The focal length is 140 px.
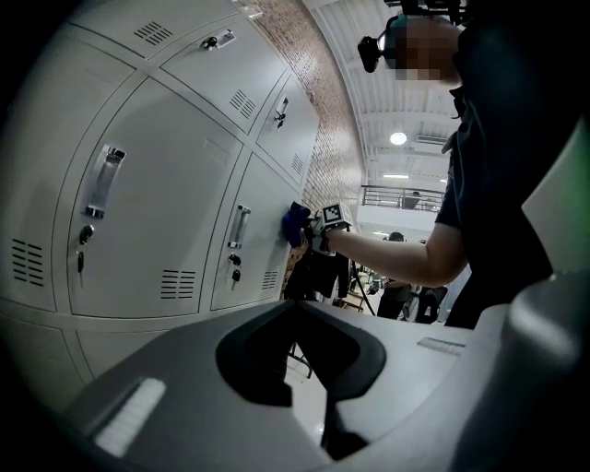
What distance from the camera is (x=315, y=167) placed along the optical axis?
1.603 metres

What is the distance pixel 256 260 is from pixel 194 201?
235 millimetres

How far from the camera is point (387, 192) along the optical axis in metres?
4.216

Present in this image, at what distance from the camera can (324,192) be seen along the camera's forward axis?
192.7 cm

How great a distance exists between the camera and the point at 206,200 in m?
0.255

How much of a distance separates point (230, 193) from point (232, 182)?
0.98 inches

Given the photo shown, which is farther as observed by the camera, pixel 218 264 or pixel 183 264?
pixel 218 264

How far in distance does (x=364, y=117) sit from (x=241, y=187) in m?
4.996

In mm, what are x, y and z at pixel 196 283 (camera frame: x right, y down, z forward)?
(-214, 106, 256)

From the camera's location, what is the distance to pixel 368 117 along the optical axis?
3.145 metres

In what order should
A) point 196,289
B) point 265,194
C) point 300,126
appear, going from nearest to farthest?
point 196,289 → point 265,194 → point 300,126

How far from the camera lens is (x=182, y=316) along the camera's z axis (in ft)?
0.740

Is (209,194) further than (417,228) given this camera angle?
No

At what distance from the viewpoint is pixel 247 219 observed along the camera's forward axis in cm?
35.5

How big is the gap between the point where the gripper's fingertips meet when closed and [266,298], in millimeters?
414

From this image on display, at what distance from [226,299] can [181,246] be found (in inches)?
7.21

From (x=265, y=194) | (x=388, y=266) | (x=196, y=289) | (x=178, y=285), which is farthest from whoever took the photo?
(x=265, y=194)

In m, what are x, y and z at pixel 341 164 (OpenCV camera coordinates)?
(0.892, -1.358, 2.445)

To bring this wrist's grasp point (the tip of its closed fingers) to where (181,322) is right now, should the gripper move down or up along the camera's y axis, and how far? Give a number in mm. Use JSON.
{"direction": "down", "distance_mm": 138}

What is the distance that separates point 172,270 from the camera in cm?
21.2

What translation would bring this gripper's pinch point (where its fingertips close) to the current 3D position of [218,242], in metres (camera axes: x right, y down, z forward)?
(-0.182, -0.035, 0.184)

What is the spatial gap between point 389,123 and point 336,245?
502.5 centimetres

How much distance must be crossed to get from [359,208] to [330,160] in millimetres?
3003

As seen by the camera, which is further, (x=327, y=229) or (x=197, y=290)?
(x=327, y=229)

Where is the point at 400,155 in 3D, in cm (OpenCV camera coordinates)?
(353.0, -267.4, 363.4)

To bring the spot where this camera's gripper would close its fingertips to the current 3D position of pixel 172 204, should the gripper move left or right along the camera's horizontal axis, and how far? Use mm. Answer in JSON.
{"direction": "left", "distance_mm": 229}

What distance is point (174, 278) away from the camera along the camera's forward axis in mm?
215
